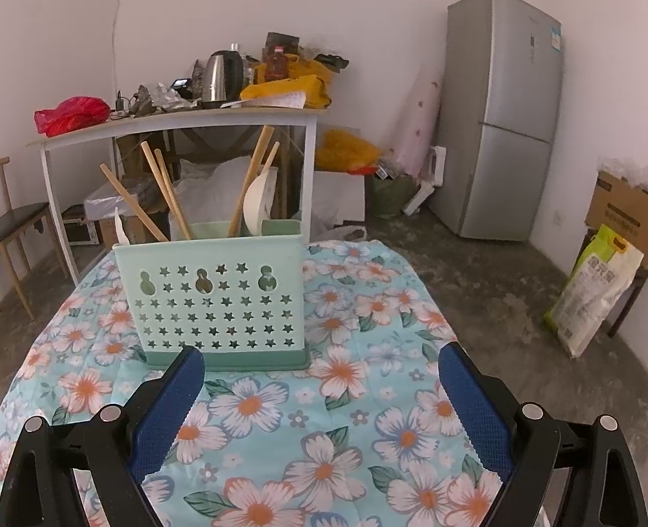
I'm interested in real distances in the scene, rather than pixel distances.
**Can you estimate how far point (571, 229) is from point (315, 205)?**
1616 mm.

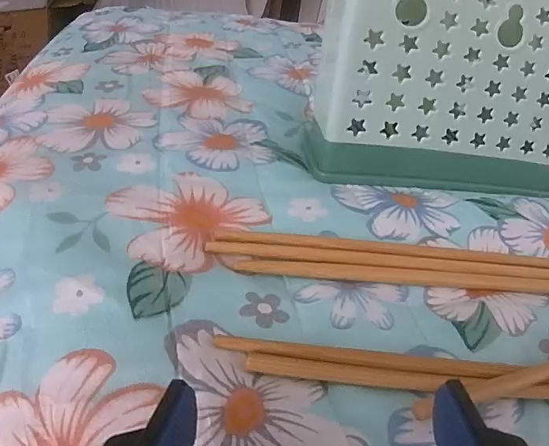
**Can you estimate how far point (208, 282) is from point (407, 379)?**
81 mm.

